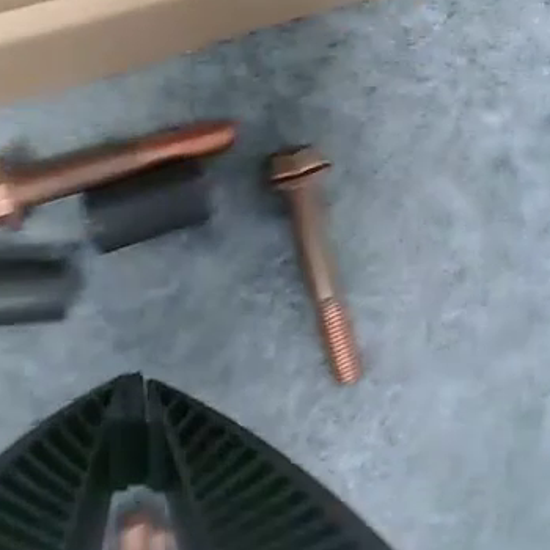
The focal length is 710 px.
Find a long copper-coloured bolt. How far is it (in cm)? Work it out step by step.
Position in the image: (296, 168)
Endpoints: (296, 149), (330, 363)
Apparent span = √((330 - 296)² + (363 - 149)²) = 217 px
Actual span ≈ 6.8 cm
Distance from the camera = focal length × actual span / apparent span = 710 × 6.8 / 217 = 22.2 cm
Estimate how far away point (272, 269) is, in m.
0.220
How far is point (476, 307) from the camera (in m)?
0.235
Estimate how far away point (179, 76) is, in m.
0.212
